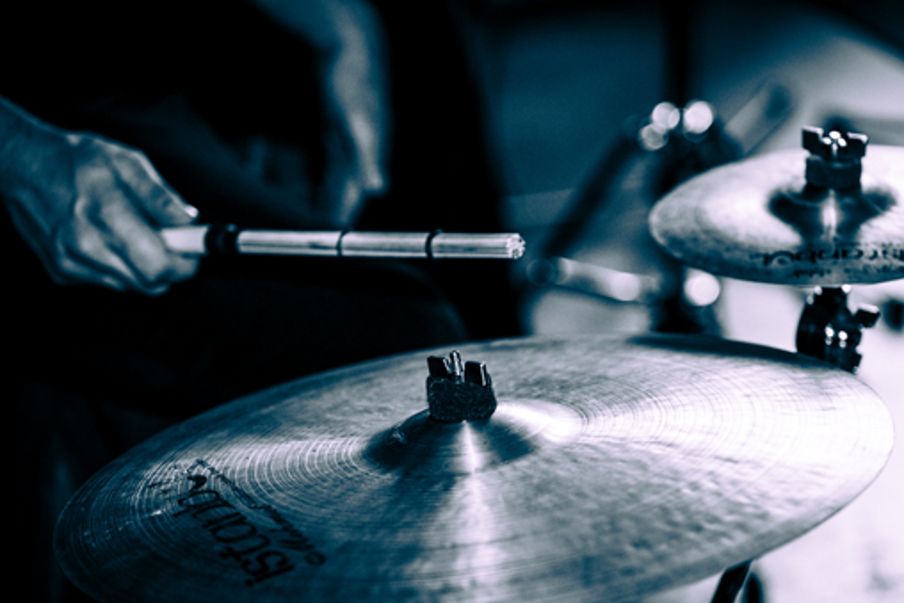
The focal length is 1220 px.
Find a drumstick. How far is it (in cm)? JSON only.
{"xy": [342, 242], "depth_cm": 81.4}
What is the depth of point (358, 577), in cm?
63.4
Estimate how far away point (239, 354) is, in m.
1.073
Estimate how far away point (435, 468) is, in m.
0.719
